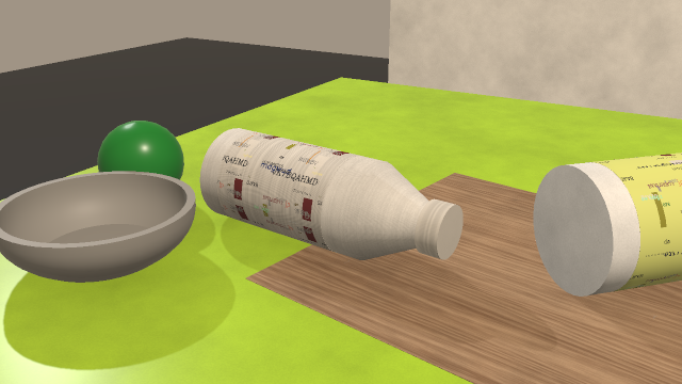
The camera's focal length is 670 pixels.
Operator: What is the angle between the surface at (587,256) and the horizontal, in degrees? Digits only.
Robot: 90
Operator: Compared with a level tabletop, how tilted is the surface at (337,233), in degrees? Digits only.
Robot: 81
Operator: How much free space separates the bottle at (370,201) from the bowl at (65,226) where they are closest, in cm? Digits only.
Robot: 1.2
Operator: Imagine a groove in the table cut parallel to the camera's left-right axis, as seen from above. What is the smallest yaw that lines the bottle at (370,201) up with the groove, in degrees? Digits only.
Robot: 36
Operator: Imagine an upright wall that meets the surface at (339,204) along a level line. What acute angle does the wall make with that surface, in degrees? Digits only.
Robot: 24
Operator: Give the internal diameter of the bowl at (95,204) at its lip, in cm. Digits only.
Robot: 9.9
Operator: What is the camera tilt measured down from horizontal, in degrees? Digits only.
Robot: 22
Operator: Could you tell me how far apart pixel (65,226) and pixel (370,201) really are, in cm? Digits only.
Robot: 18.9
